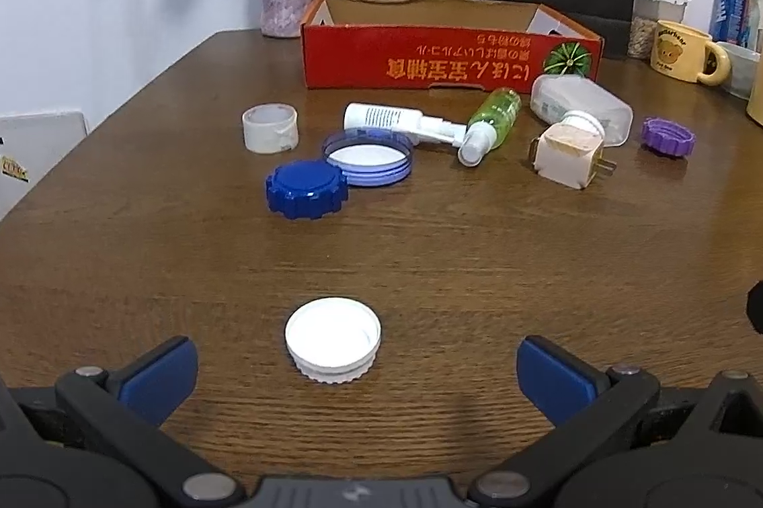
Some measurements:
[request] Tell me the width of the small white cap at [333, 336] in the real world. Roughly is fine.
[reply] Somewhere near 40 millimeters.
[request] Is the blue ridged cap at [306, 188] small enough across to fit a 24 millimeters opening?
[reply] No.
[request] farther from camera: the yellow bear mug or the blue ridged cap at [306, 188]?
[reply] That's the yellow bear mug.
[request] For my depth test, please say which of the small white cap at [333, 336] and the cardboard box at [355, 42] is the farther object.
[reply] The cardboard box is further.
